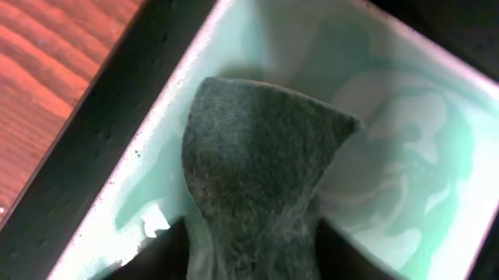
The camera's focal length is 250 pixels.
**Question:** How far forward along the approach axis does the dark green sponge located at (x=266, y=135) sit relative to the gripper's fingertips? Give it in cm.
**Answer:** 2.2 cm

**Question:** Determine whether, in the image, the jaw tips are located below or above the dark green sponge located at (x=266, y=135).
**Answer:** below

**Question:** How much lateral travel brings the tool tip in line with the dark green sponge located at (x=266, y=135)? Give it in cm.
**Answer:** 0.7 cm right

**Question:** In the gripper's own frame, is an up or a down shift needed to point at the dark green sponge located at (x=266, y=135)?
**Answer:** up

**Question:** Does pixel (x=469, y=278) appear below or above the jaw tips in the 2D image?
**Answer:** below

